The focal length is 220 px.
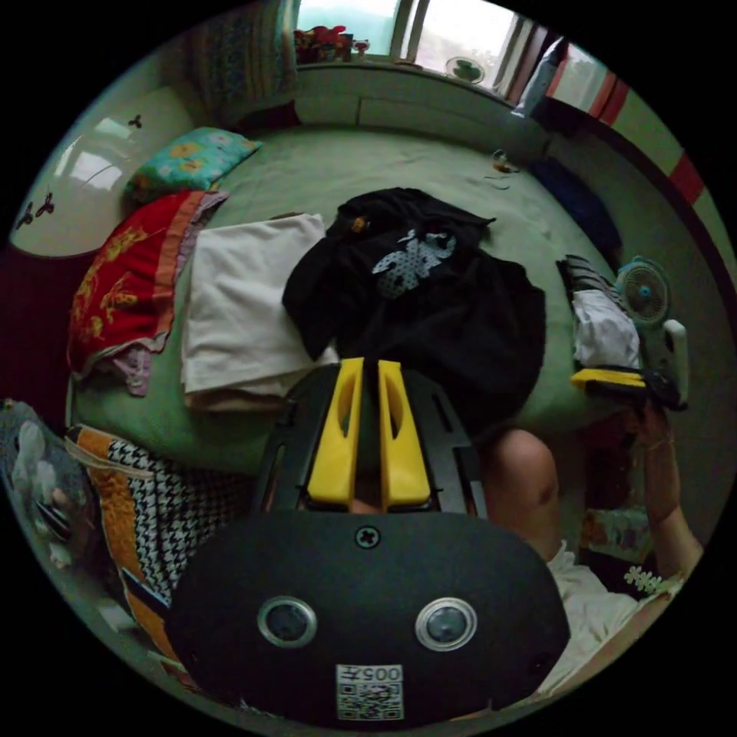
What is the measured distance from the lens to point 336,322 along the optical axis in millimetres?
336

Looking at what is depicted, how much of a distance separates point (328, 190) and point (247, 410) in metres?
0.670

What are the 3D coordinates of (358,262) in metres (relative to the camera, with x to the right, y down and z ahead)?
(-0.023, -0.198, 0.359)

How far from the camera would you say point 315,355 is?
29.1 cm

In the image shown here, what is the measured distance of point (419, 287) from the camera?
0.396 metres

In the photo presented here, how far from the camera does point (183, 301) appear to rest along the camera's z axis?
1.237ft

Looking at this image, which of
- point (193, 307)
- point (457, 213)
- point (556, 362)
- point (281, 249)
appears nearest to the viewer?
point (193, 307)

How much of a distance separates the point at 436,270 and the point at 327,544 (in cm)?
50.4

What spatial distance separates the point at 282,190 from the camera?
0.523 metres

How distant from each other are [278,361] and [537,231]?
1.029 metres

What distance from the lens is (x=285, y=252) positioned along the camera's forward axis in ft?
1.148

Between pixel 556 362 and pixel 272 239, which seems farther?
pixel 556 362

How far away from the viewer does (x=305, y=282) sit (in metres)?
0.295

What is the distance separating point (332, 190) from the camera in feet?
1.723

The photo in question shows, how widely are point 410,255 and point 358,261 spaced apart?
0.326 feet

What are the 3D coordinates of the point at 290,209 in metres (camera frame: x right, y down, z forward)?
(-0.232, -0.473, 0.491)

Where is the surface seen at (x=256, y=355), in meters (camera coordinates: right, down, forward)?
(-0.178, -0.028, 0.306)

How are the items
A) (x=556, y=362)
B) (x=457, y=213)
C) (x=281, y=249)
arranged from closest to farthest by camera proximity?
(x=281, y=249) → (x=556, y=362) → (x=457, y=213)

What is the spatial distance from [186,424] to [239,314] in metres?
0.243

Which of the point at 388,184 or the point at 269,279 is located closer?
the point at 269,279

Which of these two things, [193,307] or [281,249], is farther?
[281,249]

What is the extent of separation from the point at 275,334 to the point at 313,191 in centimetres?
55.4

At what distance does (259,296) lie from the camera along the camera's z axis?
313mm
